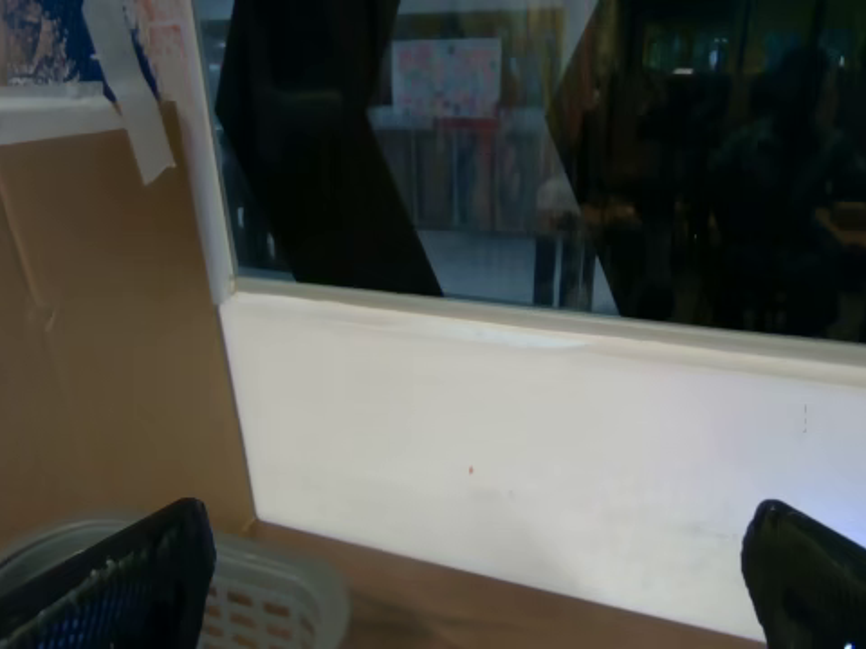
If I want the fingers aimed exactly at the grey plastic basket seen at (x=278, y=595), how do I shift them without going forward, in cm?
Left 15.2 cm and down 31.9 cm

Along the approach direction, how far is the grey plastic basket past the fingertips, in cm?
24.5 cm

